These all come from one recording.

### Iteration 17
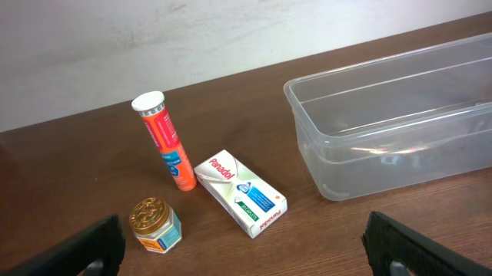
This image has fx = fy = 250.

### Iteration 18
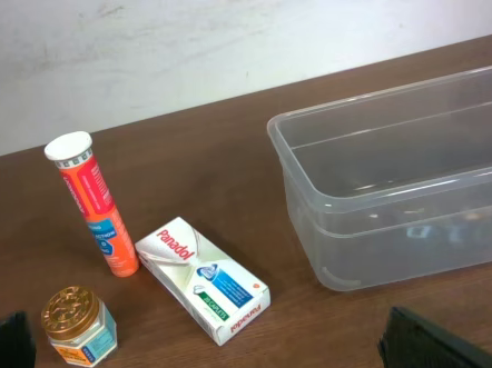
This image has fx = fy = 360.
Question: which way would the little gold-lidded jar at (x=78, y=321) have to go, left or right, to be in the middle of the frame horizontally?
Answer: Right

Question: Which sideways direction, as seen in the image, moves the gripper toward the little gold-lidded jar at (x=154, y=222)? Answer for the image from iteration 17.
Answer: Left

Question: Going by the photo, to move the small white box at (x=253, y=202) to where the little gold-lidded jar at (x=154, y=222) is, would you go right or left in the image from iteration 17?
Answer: Left

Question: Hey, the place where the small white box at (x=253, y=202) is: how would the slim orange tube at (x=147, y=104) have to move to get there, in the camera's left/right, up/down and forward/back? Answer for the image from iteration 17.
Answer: 10.9 cm to the right, 10.5 cm down, 1.2 cm forward

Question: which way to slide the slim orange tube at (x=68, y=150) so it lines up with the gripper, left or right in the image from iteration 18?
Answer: Right

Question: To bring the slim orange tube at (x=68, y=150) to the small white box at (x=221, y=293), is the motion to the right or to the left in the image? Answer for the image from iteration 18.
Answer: Right

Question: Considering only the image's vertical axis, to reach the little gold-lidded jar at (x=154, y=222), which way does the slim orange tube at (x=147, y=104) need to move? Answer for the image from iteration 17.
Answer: Down

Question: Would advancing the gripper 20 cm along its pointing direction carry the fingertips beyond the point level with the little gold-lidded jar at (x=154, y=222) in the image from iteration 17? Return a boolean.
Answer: True

